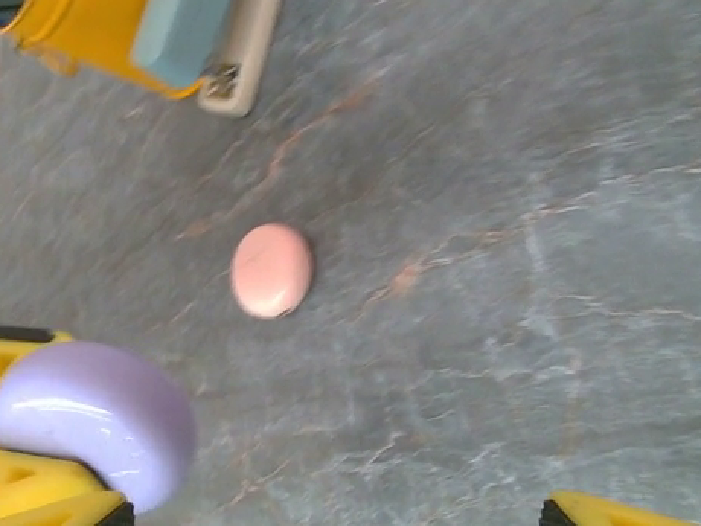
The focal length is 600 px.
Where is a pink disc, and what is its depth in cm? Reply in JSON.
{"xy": [272, 273], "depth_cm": 30.4}
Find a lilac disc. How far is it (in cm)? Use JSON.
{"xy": [89, 403], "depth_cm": 13.0}
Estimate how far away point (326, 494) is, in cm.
29.4
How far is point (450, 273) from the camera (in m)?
0.260
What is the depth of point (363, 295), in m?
0.291
